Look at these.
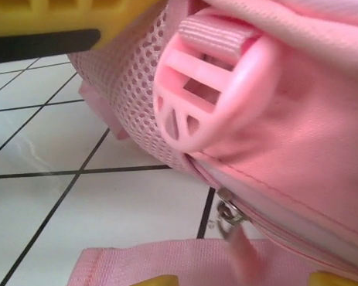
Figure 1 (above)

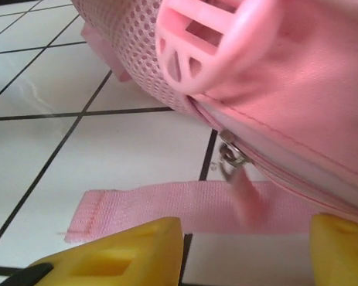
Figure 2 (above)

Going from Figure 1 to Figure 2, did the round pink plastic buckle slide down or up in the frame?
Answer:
up
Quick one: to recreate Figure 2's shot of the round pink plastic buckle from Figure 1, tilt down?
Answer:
yes
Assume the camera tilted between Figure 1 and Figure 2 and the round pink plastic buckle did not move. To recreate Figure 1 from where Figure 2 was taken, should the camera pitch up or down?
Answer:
up
